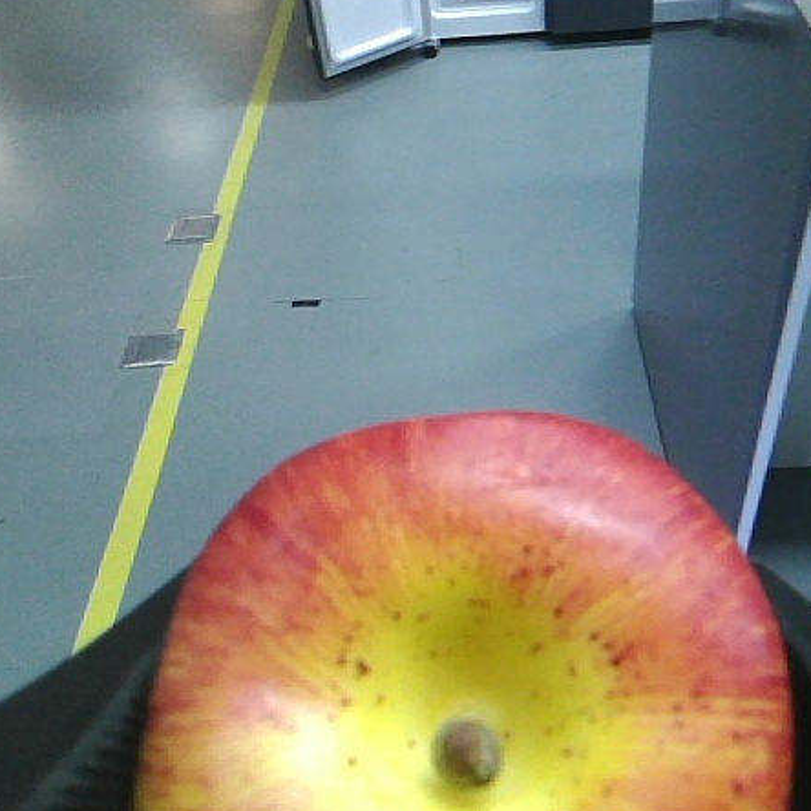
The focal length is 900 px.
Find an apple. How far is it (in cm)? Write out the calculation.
Position in the image: (472, 636)
Edges: (168, 637), (780, 637)
Size in the image = 780 - 168 = 612 px
Physical size ≈ 5.9 cm
Depth = focal length × physical size / size in the image = 900 × 5.9 / 612 = 8.7 cm
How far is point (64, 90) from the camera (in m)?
2.88
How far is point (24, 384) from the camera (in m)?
1.91
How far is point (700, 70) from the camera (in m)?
1.18
